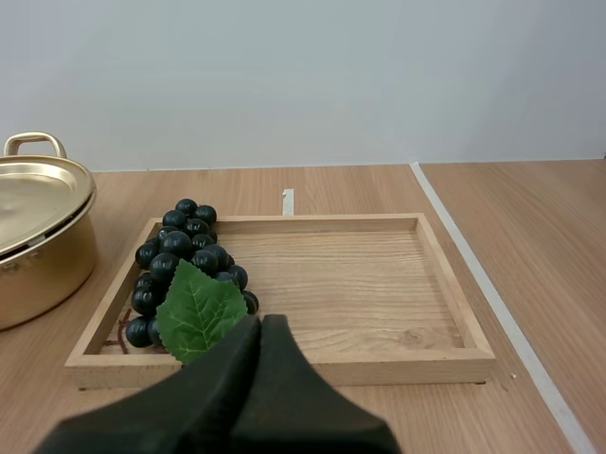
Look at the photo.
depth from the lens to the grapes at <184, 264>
22.3 cm

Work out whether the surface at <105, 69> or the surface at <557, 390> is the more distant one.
the surface at <105, 69>

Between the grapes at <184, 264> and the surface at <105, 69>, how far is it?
31.4 cm

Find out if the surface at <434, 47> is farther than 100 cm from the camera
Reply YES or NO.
NO

